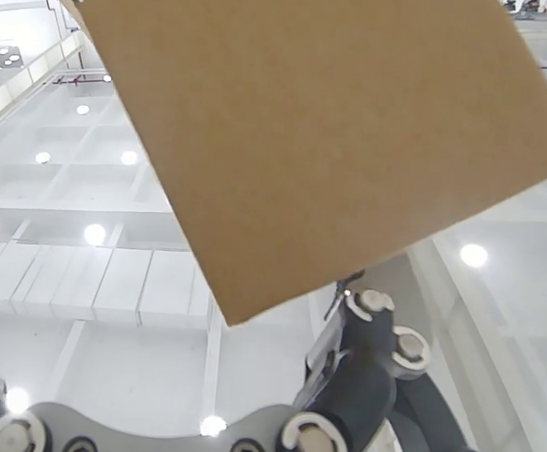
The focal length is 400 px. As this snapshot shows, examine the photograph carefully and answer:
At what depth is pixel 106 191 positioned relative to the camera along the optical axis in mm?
6287

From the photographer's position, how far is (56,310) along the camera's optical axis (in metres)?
4.91

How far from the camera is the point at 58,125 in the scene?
6.80 m

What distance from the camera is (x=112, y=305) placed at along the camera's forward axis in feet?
16.27

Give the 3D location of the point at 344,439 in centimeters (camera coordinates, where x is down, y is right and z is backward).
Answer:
(3.7, 1.2, -7.7)

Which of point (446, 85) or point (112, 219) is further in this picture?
point (112, 219)

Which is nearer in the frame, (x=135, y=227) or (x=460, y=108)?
(x=460, y=108)

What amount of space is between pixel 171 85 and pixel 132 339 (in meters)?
5.12

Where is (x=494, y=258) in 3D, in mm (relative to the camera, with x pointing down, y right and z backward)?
(307, 2168, -4638)

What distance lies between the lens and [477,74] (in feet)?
0.27

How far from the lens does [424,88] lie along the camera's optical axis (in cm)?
8.3

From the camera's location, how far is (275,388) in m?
4.30

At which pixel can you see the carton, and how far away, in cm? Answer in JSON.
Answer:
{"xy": [310, 50], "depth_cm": 8.5}

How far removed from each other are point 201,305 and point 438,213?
5.07m

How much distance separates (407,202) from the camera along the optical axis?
0.272 ft

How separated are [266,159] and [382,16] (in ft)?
0.12

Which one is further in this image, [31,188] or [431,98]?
[31,188]

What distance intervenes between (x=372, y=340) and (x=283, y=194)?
0.04 meters
